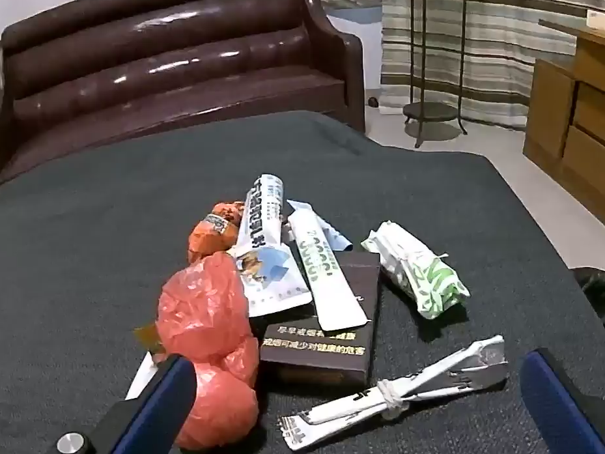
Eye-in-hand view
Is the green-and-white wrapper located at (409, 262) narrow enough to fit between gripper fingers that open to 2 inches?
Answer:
yes
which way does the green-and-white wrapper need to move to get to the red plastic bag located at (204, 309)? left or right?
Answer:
left
